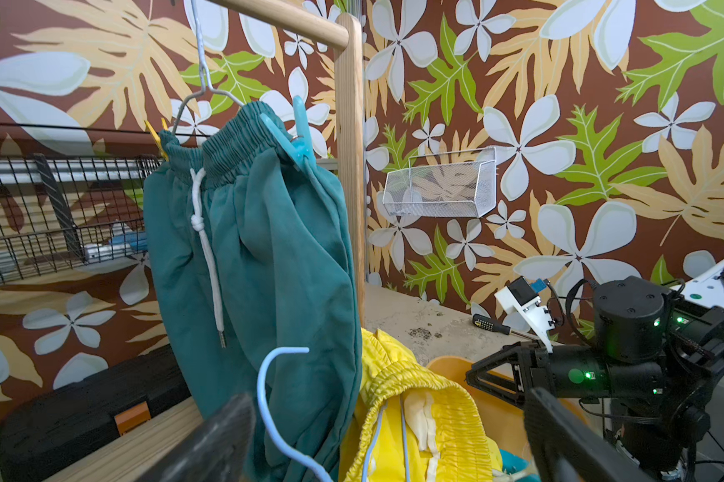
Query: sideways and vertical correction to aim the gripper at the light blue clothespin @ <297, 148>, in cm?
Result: left: 6.9 centimetres, then up: 5.6 centimetres
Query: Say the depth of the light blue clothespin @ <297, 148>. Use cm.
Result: approximately 20.4 centimetres
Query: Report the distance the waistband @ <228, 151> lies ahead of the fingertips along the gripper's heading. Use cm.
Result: approximately 19.0 centimetres
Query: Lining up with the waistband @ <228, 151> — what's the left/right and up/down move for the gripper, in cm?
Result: left: 14.2 centimetres, then up: 4.7 centimetres
